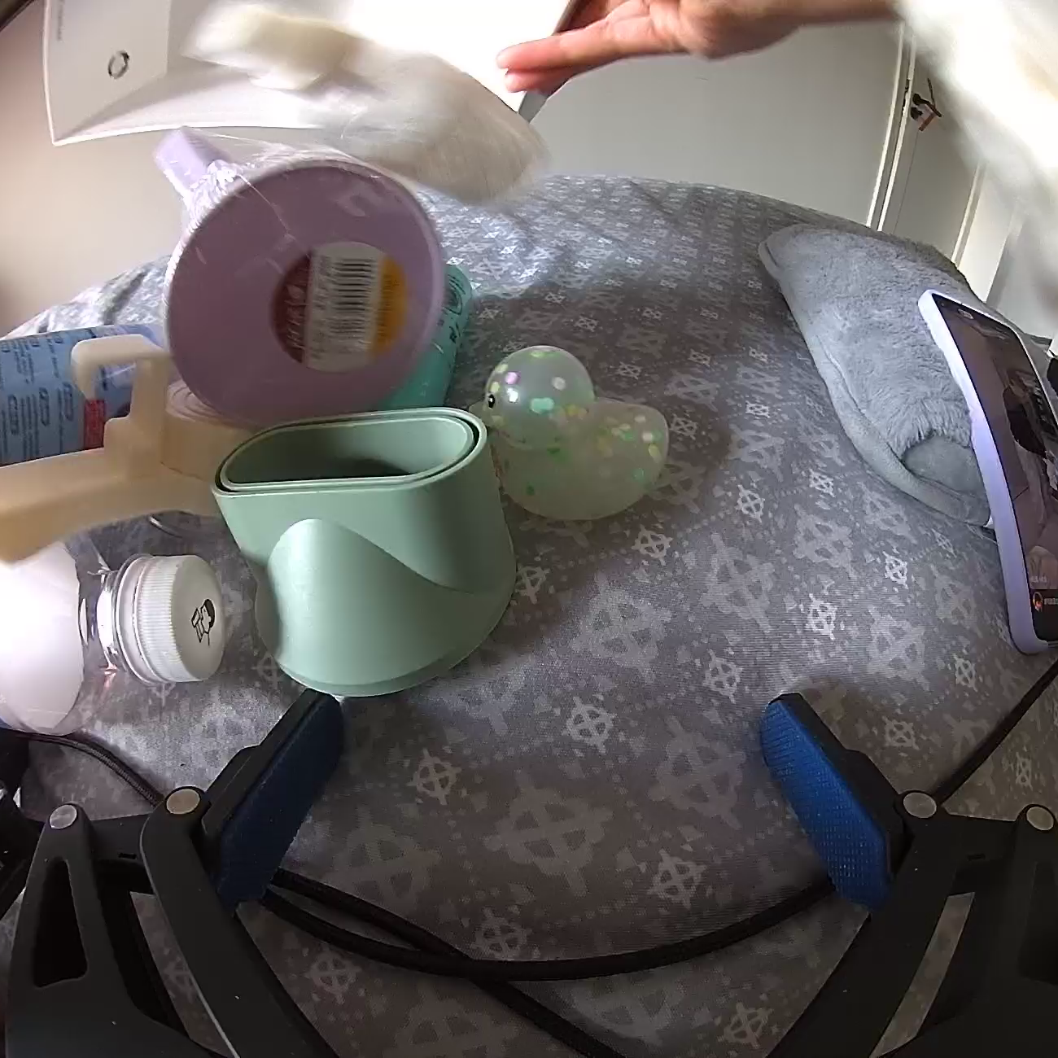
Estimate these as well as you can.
- What's the distance to the green holder from the camera position, in cm? Reply in plain English.
- Its depth is about 10.4 centimeters.
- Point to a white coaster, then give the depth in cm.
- I don't see the white coaster anywhere in the frame.
- Give a pixel on the glitter duck, and its distance along the optical axis in cm.
- [570, 443], 13.0 centimeters
- Can the camera see the grey patterned cloth right now?
- yes
